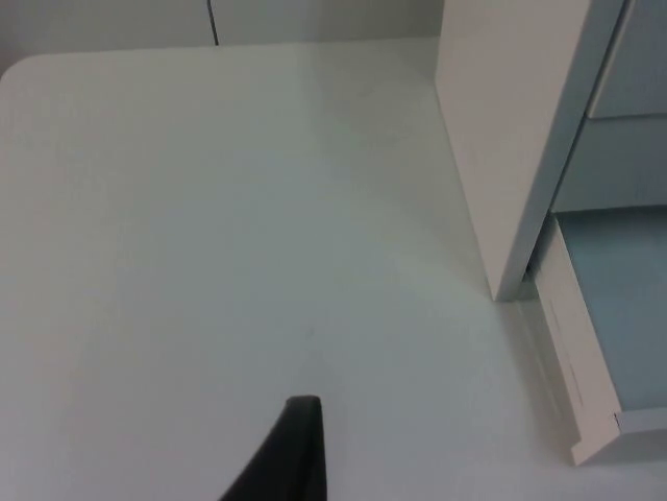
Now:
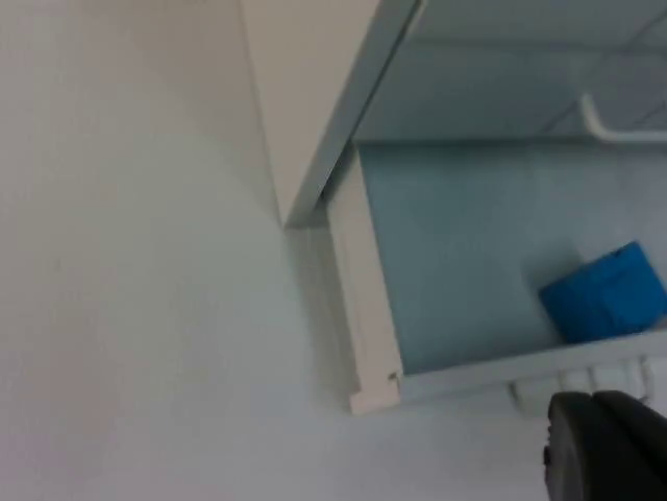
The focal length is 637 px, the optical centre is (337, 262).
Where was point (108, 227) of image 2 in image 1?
[350, 304]
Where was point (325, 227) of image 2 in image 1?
[534, 299]
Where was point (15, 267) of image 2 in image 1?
[283, 336]
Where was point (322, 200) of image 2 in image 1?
[529, 273]
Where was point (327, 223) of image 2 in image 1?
[536, 295]
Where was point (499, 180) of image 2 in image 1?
out of view
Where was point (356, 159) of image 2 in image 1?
[558, 230]
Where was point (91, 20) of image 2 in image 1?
[333, 155]
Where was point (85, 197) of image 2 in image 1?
[332, 283]
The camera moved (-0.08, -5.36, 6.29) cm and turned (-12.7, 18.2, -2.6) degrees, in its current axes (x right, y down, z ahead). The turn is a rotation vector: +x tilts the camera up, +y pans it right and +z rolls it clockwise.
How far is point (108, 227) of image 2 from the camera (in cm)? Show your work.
Same point in image 1: (350, 304)
Lens distortion: small
Corrected for the turn = (350, 304) rotated by (12.7, -18.2, 2.6) degrees = (141, 155)
Disparity in y = 155 - 227 = -72 px
Pixels from centre = 155 - 262 = -107 px
Depth = (focal length * move down - pixels from centre * move ahead) / disparity = (637 * (-5.36) - (-107) * 6.29) / (-72) = (-3414.32 - (-673.03)) / (-72) = -2741.29 / (-72) = 38.1 cm
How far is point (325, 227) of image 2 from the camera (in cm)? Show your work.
Same point in image 1: (534, 299)
Lens distortion: small
Corrected for the turn = (534, 299) rotated by (12.7, -18.2, 2.6) degrees = (327, 161)
Disparity in y = 161 - 227 = -66 px
Pixels from centre = 161 - 262 = -101 px
Depth = (focal length * move down - pixels from centre * move ahead) / disparity = (637 * (-5.36) - (-101) * 6.29) / (-66) = (-3414.32 - (-635.29)) / (-66) = -2779.03 / (-66) = 42.1 cm
